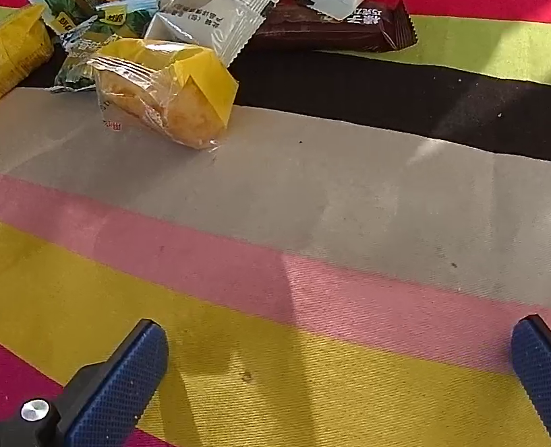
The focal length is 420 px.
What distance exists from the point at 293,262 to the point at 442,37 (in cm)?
13.4

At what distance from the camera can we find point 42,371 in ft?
0.395

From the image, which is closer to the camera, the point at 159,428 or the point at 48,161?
the point at 159,428

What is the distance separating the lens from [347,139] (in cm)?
15.2

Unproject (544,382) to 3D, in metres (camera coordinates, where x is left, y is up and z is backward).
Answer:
(-0.063, -0.040, -0.079)

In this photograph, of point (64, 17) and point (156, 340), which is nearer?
point (156, 340)

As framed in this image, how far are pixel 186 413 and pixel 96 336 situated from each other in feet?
0.134

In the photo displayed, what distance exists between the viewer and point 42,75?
0.720ft

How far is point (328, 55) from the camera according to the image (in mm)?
181

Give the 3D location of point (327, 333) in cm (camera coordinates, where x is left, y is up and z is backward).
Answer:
(-1.4, -3.1, -11.5)

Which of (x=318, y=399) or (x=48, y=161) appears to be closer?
(x=318, y=399)

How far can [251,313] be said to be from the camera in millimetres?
122

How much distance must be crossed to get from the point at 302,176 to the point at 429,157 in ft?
0.153

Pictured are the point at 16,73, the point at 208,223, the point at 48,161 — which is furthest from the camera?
the point at 16,73

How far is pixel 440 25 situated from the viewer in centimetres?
17.9

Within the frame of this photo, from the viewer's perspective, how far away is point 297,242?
132mm

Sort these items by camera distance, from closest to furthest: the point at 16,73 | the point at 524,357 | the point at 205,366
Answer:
the point at 524,357 < the point at 205,366 < the point at 16,73

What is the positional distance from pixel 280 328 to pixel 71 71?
16.5 cm

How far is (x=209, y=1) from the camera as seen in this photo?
173 mm

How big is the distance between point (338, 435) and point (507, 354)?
0.174ft

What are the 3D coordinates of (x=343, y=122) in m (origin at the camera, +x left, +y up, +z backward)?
(-0.026, 0.040, -0.157)

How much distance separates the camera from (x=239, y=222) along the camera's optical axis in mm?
139

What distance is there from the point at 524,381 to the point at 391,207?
70 mm
